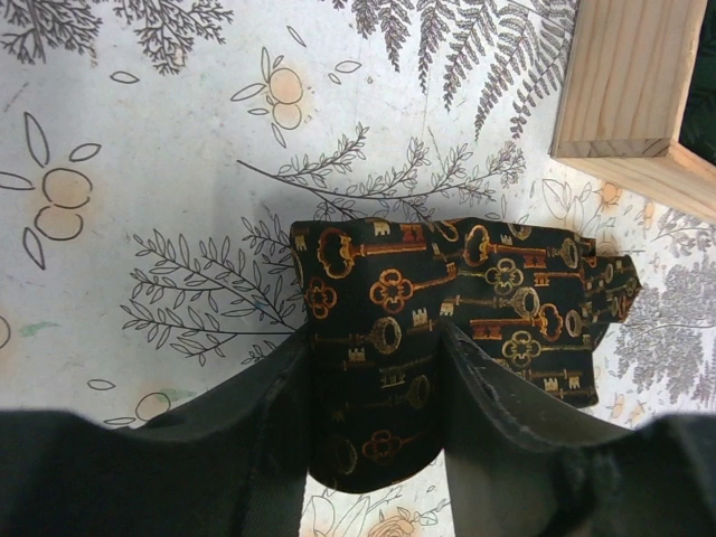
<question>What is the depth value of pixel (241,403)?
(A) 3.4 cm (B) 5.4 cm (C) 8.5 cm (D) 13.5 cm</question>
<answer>C</answer>
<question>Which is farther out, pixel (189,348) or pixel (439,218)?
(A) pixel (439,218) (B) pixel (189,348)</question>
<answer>A</answer>
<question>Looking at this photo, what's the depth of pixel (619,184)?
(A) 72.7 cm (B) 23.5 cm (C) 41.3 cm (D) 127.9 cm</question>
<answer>B</answer>
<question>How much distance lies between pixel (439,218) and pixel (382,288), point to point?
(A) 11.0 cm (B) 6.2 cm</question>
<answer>B</answer>
